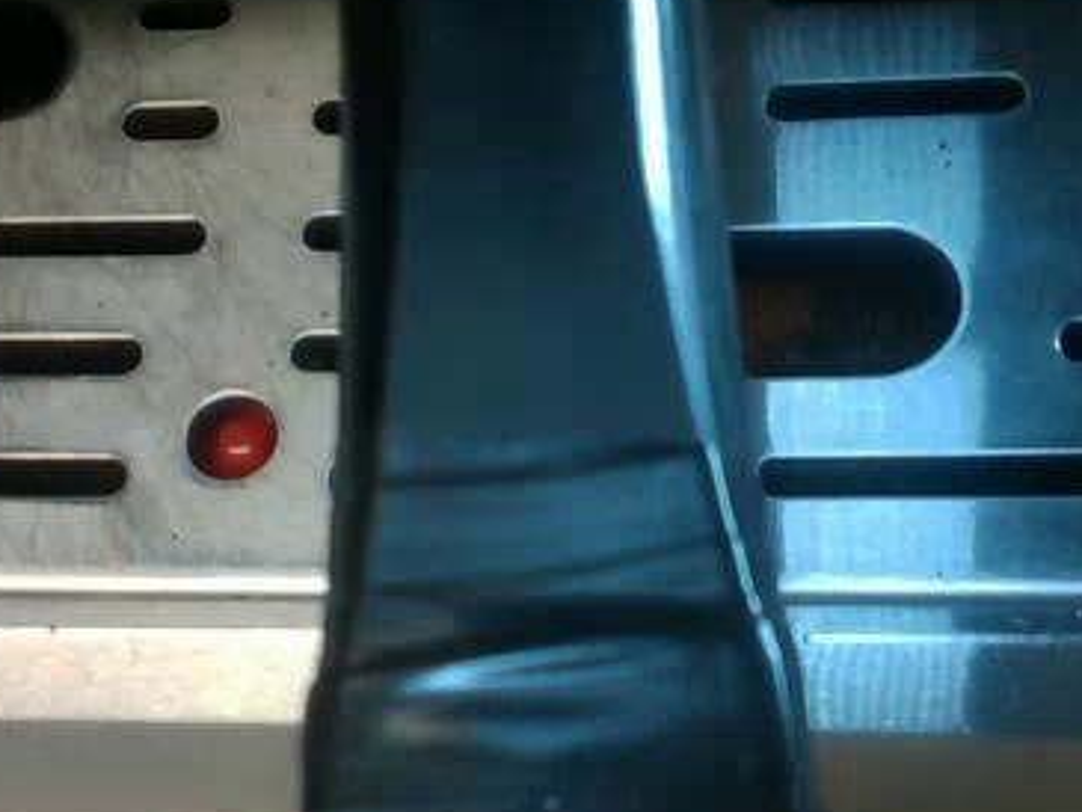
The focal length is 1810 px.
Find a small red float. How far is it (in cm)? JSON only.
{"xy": [232, 440], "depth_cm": 21.2}
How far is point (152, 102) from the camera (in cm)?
22.7
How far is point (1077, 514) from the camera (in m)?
0.195
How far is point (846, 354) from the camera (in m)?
0.207
